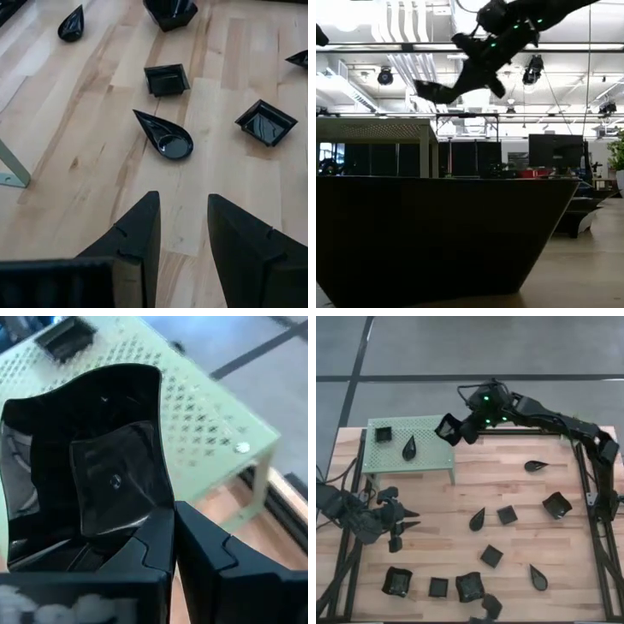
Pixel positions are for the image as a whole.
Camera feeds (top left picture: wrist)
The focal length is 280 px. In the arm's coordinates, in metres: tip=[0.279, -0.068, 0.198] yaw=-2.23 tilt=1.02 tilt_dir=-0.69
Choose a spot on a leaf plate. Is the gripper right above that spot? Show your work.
Leaf plate: at (163, 136)
Going straight down, the gripper lands at: (162, 304)
Offset right in the image ≈ 0.000 m
Offset up in the image ≈ 0.195 m
Image right, in the arm's axes = (cos(yaw), sin(yaw)) = (cos(-2.23), sin(-2.23)) = (-0.612, -0.790)
Image up, in the arm's axes = (-sin(yaw), cos(yaw)) = (0.790, -0.612)
Move = offset right × image right + offset up × image up = 0.000 × (-0.612, -0.790) + 0.195 × (0.790, -0.612) = (0.154, -0.119) m
Goal = tip + move = (0.279, -0.068) + (0.154, -0.119) = (0.433, -0.187) m
Length of the move = √(0.154² + (-0.119)²) = 0.195 m
Lined up (within 0.02 m)? 0.195 ≥ 0.02, so no
